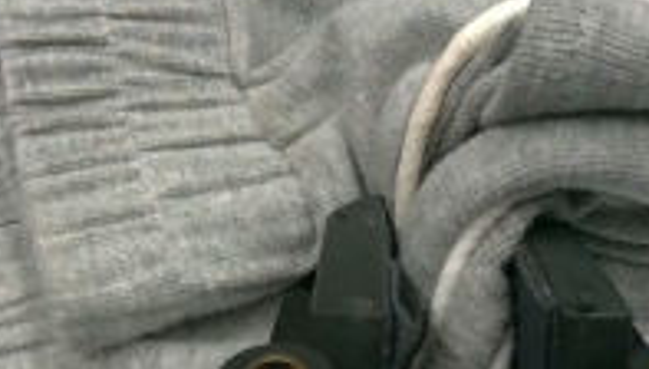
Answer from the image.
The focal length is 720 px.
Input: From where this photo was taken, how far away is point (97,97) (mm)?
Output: 125
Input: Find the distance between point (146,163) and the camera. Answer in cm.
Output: 12.1
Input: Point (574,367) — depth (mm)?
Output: 71
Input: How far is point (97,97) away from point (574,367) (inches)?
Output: 3.6
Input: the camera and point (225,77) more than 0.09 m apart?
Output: Yes
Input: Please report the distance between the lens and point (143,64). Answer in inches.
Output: 5.1
